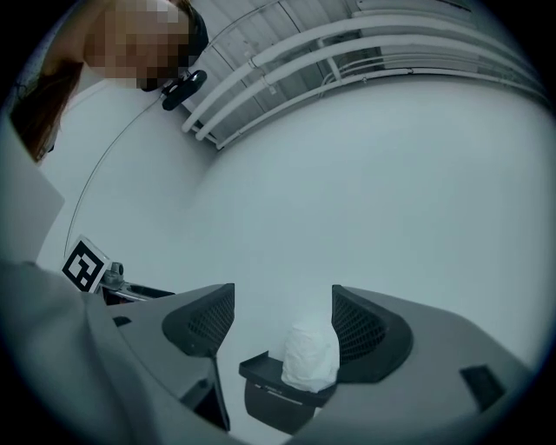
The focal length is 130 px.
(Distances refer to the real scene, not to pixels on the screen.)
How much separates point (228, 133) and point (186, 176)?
68.6 centimetres

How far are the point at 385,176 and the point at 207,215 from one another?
79.7 centimetres

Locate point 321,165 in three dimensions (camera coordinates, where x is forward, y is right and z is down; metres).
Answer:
(0.415, 0.142, -0.191)

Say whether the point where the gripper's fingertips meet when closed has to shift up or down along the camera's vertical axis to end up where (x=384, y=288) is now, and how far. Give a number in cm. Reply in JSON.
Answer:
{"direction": "down", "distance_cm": 7.0}

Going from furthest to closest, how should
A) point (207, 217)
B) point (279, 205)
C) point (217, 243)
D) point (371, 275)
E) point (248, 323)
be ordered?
point (207, 217) → point (217, 243) → point (279, 205) → point (248, 323) → point (371, 275)

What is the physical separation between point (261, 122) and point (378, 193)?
3.705 ft

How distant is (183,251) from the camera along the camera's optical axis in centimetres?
65.3

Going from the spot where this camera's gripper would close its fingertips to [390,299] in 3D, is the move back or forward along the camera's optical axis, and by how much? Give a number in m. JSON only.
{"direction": "back", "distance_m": 0.056}

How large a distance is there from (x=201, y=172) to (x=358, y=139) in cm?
130.8

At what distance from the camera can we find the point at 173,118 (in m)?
0.86

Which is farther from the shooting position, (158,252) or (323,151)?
(158,252)

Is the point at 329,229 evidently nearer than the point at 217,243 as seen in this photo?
Yes

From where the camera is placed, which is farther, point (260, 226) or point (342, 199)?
point (260, 226)

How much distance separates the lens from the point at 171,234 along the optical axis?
0.84m

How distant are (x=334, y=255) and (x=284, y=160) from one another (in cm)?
44.5

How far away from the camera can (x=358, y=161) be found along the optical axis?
344 mm

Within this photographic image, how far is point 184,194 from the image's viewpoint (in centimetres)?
97.9

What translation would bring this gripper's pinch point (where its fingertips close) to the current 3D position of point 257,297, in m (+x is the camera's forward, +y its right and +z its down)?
(0.208, -0.049, 0.146)

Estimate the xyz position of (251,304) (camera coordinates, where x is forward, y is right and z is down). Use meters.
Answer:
(0.312, -0.073, 0.221)

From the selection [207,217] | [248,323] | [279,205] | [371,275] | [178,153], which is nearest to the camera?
[371,275]

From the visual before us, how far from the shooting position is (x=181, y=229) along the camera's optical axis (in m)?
0.84

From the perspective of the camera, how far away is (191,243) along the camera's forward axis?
638 mm

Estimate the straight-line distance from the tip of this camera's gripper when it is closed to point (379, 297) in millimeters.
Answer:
81

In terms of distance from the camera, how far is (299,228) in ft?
1.14

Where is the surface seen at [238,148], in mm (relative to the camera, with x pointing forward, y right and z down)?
(991, -340, -617)

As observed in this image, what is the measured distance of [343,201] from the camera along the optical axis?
1.034 feet

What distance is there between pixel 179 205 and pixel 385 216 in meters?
1.27
